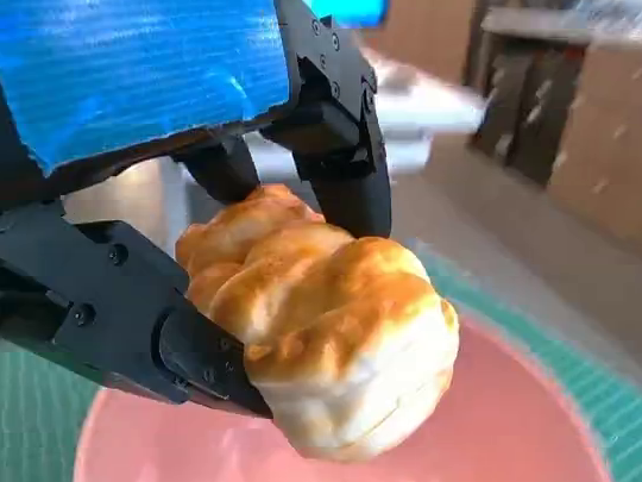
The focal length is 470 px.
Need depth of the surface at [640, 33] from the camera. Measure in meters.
The camera is 2.274 meters from the surface at [640, 33].

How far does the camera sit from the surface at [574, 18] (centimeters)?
Maybe 258.2 centimeters.

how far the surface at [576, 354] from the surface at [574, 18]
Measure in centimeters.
280.9 centimeters

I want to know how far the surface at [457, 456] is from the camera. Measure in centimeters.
It's about 23.1 centimeters away.

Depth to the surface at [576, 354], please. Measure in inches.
I'd estimate 15.3 inches.

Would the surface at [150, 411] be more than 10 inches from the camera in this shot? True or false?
false

